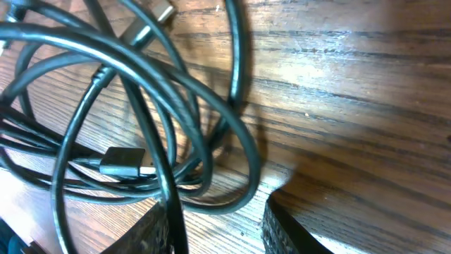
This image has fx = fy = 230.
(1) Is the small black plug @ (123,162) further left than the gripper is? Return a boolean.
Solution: true
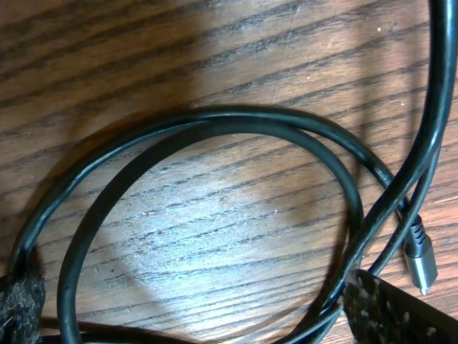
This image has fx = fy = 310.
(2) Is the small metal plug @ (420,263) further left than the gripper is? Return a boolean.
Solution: false
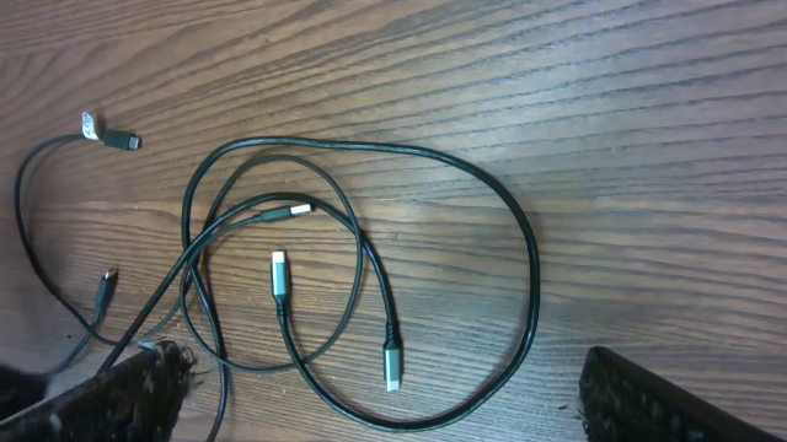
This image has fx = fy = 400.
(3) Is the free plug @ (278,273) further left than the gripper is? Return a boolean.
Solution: true
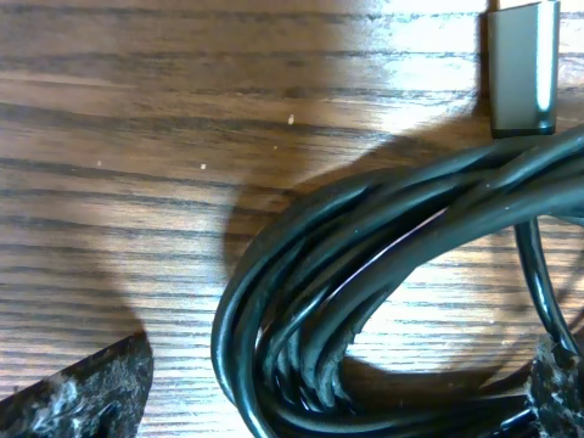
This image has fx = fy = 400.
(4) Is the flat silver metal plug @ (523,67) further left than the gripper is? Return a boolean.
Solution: false
